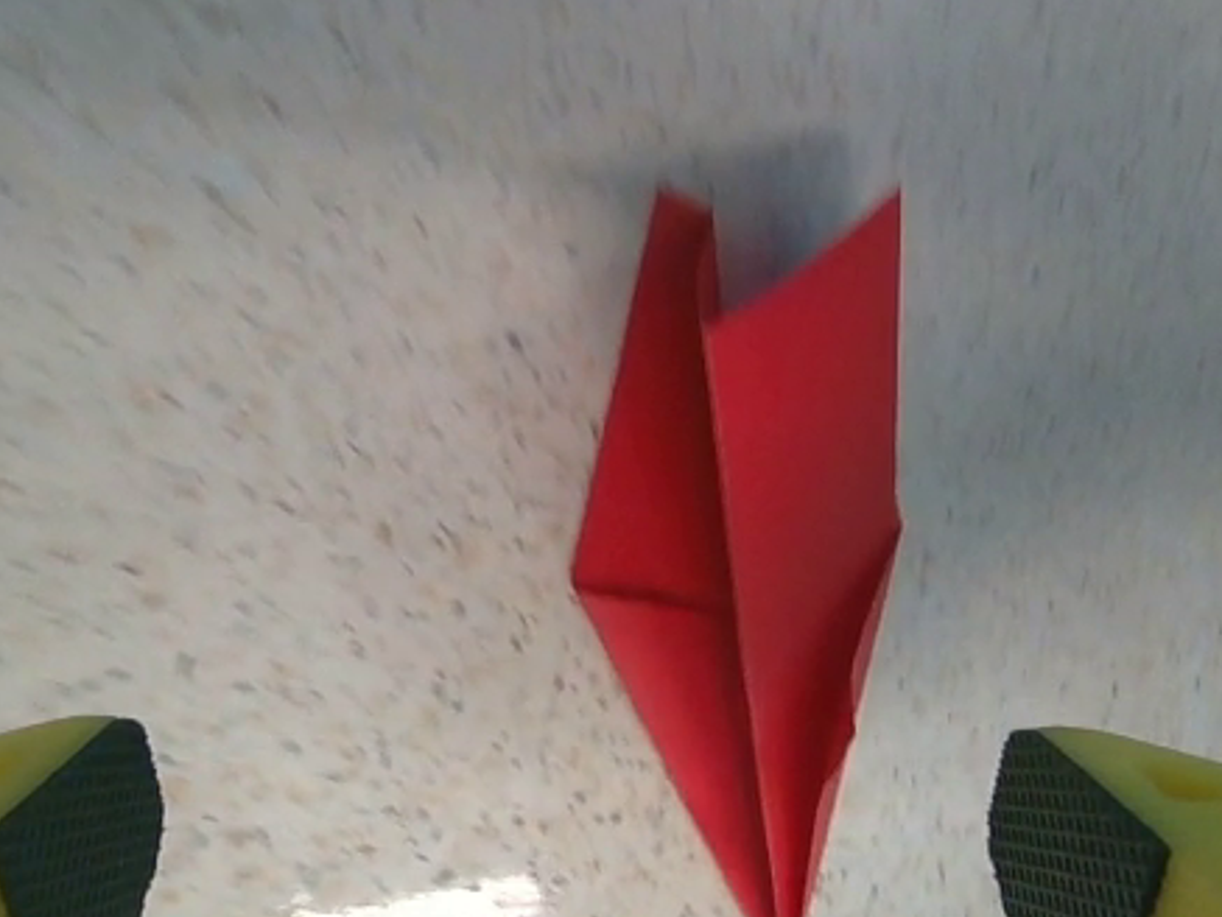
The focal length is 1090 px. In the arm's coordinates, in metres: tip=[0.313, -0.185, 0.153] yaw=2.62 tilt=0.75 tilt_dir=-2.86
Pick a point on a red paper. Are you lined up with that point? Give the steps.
Red paper: pixel (742, 518)
Spot straight below the gripper: (186, 578)
Error right in the picture: about 0.108 m
Error up in the picture: about 0.010 m
Picture right, in the arm's axes = (cos(yaw), sin(yaw)) = (cos(2.62), sin(2.62)) = (-0.867, 0.498)
Picture up, in the arm's axes = (-sin(yaw), cos(yaw)) = (-0.498, -0.867)
Move = error right * picture right + error up * picture up = 0.108 * (-0.867, 0.498) + 0.010 * (-0.498, -0.867) = (-0.099, 0.045) m
New position = tip + move = (0.313, -0.185) + (-0.099, 0.045) = (0.214, -0.140) m
Length of the move = sqrt((-0.099)^2 + 0.045^2) = 0.109 m
Lined up (within 0.02 m)? 0.109 >= 0.02, so no
